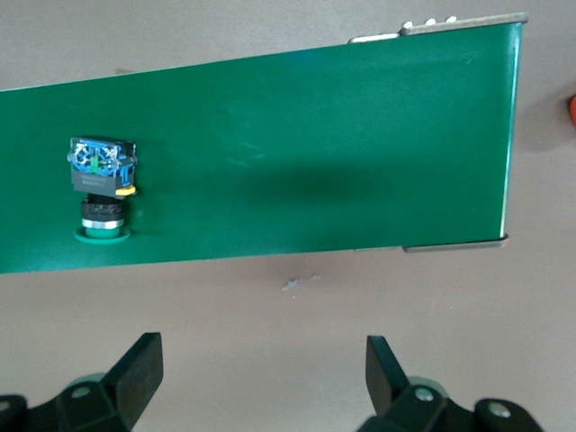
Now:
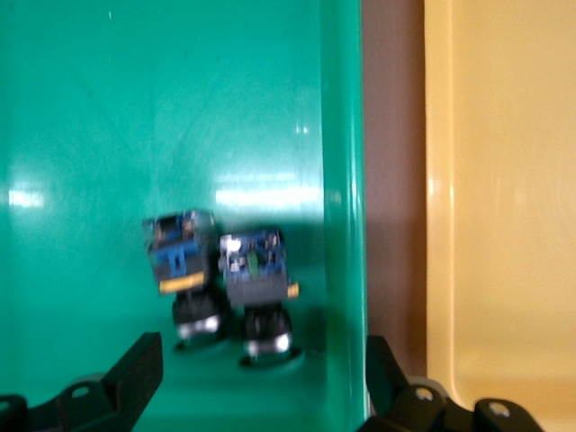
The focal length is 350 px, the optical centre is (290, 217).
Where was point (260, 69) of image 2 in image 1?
out of view
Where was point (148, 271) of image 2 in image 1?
out of view
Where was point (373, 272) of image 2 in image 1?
out of view
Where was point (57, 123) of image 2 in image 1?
out of view
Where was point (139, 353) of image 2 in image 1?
on the gripper
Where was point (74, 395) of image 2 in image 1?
on the gripper
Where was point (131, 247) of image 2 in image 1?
out of view
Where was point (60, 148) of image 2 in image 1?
out of view
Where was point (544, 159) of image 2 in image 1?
out of view
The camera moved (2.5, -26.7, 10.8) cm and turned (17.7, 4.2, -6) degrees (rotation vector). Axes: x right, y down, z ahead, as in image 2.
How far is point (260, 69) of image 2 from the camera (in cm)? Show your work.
Match in image 1: out of view, so can't triangulate
Depth: about 21.6 cm
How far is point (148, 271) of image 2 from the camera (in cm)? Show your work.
Match in image 1: out of view, so can't triangulate
Depth: about 21.9 cm
